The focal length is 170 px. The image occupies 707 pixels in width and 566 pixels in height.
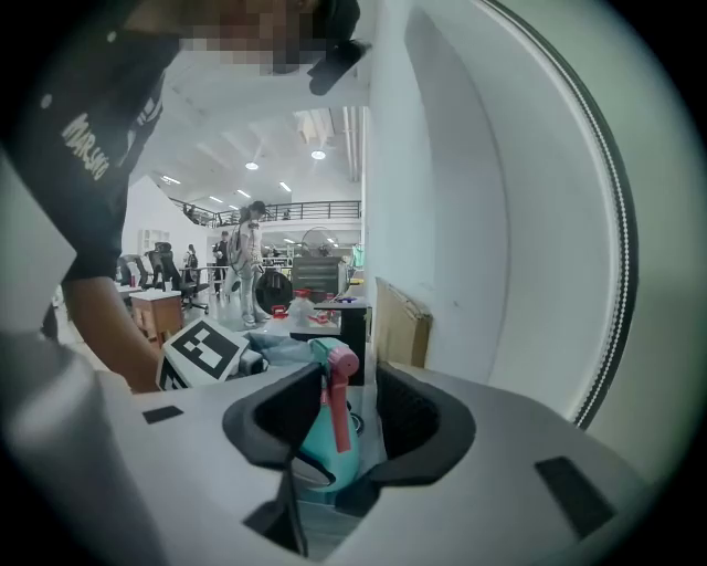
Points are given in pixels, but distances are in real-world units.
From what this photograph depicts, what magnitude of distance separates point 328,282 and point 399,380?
1.548 m

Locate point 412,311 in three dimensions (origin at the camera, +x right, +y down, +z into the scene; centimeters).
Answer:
(7.4, 3.9, 19.9)

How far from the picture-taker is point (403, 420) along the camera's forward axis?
72 mm

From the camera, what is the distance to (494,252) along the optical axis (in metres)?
0.087

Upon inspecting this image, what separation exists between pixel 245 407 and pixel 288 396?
0.023 metres

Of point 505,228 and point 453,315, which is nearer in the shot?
point 505,228

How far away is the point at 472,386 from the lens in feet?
0.205

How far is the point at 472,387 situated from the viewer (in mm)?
62

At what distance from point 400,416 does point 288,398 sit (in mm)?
60

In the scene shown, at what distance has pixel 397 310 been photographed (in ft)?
0.964

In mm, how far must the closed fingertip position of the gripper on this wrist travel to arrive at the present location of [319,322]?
1107

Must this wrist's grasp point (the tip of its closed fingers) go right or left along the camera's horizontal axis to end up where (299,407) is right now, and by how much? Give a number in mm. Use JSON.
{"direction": "left", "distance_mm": 21}

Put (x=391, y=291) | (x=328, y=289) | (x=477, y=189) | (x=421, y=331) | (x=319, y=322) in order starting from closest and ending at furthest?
(x=477, y=189) → (x=421, y=331) → (x=391, y=291) → (x=319, y=322) → (x=328, y=289)

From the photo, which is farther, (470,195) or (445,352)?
(445,352)

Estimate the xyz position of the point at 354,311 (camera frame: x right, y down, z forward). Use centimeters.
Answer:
(0.4, 6.1, 31.8)

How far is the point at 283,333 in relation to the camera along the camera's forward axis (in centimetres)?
60.0

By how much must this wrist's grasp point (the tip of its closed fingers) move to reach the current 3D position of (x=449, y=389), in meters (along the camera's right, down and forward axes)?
(0.052, -0.002, -0.043)

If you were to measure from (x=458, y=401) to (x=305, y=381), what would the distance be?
0.248 ft

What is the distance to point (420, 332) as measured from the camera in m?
0.174

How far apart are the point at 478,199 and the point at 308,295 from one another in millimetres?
1543

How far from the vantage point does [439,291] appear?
169 mm

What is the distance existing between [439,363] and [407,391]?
0.102m

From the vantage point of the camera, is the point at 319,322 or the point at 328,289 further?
the point at 328,289

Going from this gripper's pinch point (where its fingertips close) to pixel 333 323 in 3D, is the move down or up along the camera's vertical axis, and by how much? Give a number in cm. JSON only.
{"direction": "down", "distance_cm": 25.9}

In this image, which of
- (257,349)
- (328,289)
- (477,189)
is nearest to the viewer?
(477,189)

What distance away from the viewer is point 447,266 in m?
0.151

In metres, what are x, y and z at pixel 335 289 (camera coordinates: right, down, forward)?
(-0.163, 0.092, 1.608)
